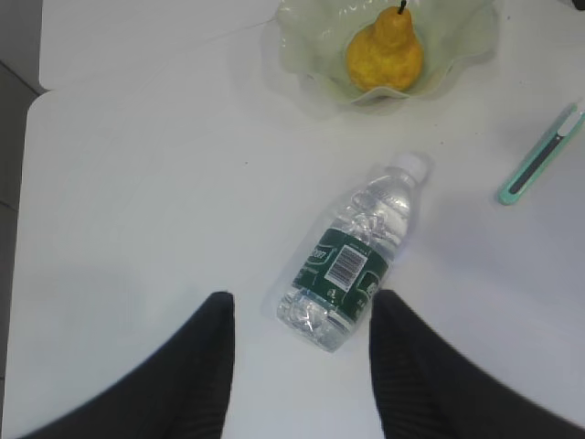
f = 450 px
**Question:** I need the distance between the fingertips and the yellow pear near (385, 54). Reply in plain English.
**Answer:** 35.5 centimetres, roughly.

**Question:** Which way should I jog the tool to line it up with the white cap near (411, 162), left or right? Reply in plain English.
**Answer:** Hmm, right.

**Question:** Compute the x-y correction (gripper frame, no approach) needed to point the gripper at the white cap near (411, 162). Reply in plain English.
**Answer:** The gripper should go 9.8 centimetres right and 3.2 centimetres down.

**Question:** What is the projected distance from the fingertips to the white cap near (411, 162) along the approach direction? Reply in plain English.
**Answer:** 27.3 centimetres more.

